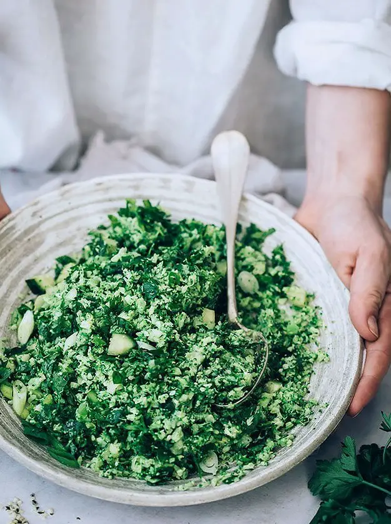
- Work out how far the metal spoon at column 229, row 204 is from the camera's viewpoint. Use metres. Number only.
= 0.672
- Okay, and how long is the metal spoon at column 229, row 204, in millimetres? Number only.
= 195
